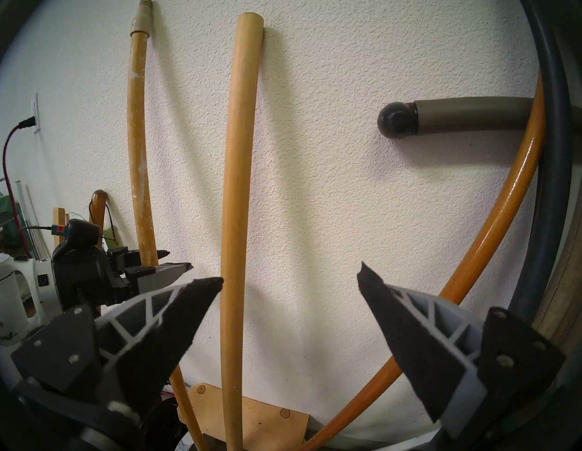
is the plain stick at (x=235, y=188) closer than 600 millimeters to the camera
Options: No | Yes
Yes
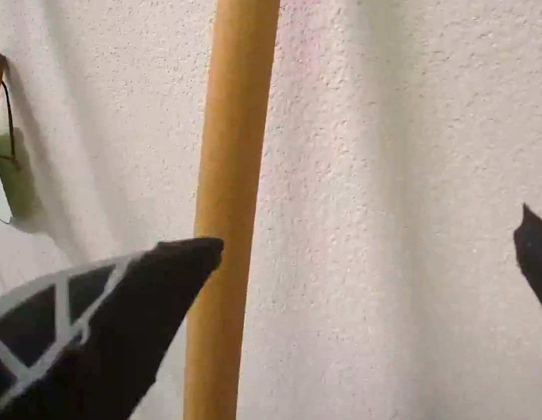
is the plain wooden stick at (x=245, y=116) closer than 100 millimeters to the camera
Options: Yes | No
No
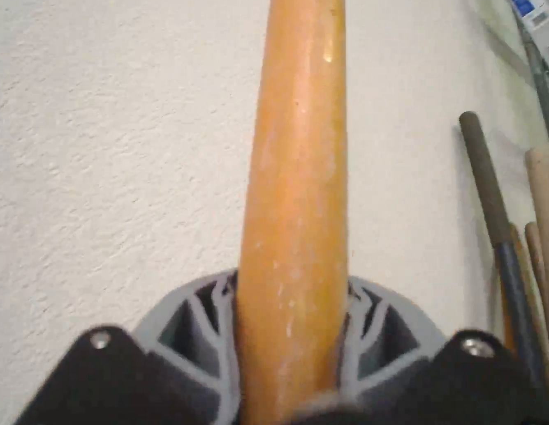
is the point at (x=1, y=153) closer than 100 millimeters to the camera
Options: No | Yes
No
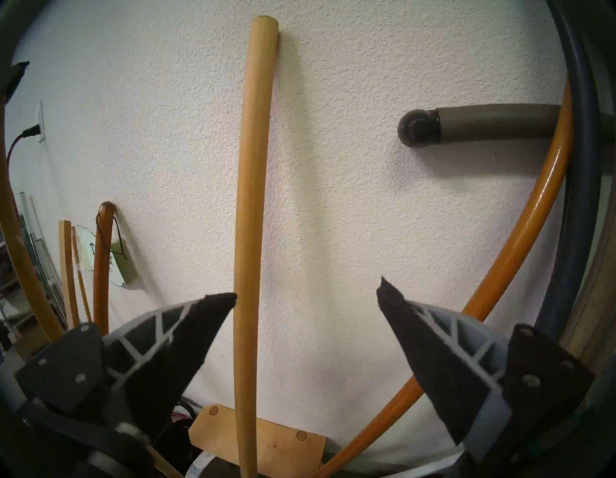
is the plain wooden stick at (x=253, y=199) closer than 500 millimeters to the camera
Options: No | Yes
Yes
